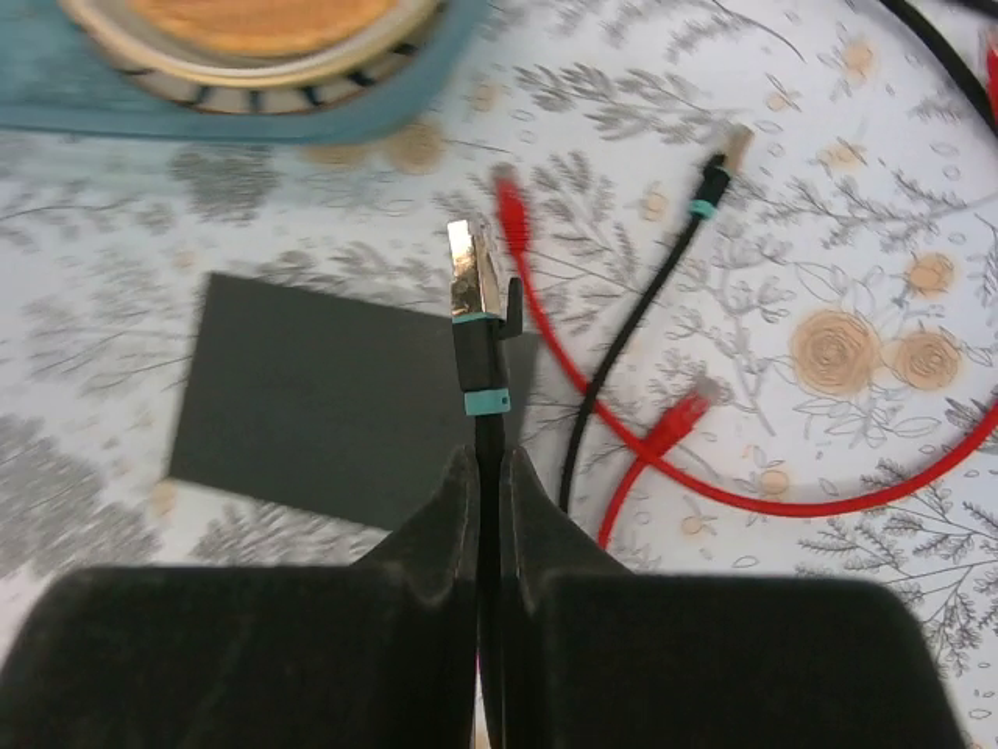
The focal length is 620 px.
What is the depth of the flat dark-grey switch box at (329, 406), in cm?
27.9
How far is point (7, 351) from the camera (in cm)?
31.8
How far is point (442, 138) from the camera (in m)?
0.300
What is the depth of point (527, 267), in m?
0.293
